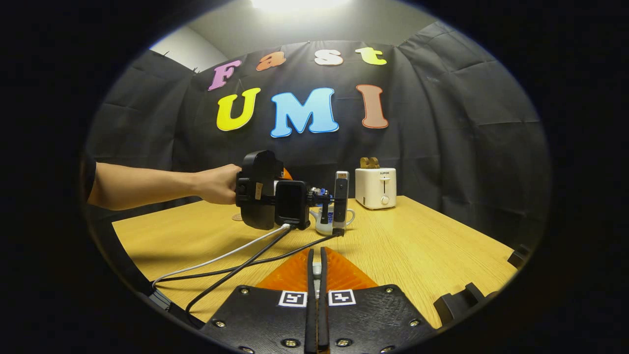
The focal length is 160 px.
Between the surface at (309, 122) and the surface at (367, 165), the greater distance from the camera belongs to the surface at (309, 122).
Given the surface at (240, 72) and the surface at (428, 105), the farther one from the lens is the surface at (240, 72).
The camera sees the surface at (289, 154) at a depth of 78 cm.
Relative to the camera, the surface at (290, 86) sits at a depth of 75 cm.
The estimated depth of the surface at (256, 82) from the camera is 77 cm.
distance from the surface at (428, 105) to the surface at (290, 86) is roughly 82 cm
